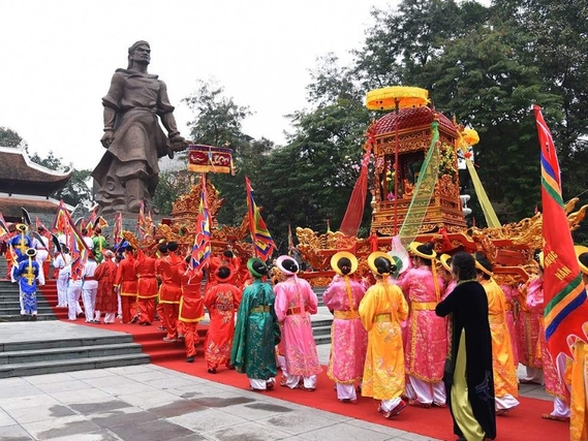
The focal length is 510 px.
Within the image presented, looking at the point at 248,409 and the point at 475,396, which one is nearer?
the point at 475,396

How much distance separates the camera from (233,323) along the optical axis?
721cm

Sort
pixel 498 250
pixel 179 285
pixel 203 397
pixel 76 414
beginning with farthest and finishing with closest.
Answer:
pixel 179 285, pixel 498 250, pixel 203 397, pixel 76 414

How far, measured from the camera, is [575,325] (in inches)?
140

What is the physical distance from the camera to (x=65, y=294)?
1164 centimetres

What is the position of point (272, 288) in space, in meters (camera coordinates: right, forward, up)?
(-0.29, 6.66, -0.90)

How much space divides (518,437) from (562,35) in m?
19.7

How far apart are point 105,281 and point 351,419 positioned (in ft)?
24.3

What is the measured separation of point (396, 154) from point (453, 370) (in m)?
4.73

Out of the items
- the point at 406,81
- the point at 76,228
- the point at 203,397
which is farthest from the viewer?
the point at 406,81

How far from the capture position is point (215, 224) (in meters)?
12.5

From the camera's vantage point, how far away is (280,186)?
23.4m

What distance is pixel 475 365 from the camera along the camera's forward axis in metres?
4.00

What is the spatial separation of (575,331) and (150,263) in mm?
7874

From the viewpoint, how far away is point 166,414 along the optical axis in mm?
4859

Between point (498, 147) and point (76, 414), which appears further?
point (498, 147)

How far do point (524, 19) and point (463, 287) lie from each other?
21.6m

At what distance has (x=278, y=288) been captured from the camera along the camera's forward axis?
6.35 meters

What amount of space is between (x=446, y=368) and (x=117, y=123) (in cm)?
1832

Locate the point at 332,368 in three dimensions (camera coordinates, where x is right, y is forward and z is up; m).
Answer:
(0.43, 5.73, -1.67)

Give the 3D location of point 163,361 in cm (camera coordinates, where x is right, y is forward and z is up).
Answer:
(-206, 791, -223)

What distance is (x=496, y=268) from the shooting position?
21.7 ft

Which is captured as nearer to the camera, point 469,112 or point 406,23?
point 469,112
